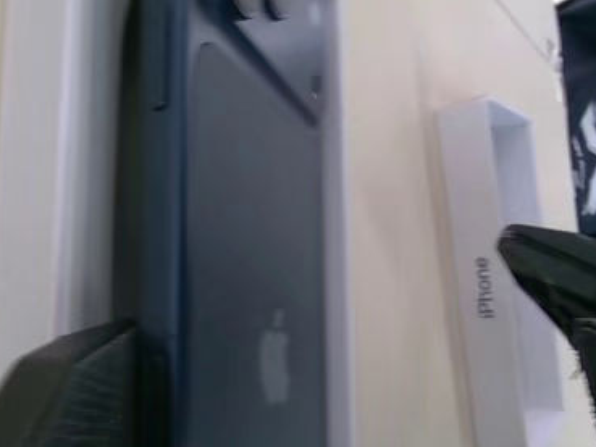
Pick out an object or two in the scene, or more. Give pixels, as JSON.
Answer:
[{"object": "white lid", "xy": [498, 284]}]

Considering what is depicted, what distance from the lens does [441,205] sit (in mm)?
333

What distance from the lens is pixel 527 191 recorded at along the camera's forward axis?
1.317 ft

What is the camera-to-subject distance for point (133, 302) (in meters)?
0.10

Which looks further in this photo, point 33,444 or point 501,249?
point 501,249

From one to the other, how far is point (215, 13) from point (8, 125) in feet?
0.13

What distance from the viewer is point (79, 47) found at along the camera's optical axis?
10.9 centimetres

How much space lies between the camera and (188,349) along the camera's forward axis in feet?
0.31

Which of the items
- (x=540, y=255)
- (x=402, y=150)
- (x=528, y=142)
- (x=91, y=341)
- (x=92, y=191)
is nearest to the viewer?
(x=91, y=341)

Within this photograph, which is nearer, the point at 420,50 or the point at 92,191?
the point at 92,191

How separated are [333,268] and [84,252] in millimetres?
90

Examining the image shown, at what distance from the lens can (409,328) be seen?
0.903ft

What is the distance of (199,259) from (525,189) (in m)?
0.34

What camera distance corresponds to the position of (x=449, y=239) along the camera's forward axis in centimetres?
33.5

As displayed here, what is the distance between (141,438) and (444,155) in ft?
0.92

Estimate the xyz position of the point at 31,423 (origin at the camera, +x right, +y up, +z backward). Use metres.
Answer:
(-0.027, -0.020, -0.062)

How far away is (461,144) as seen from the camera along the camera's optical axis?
0.34m

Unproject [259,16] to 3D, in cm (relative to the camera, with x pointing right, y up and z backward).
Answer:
(-0.8, 4.2, -13.4)
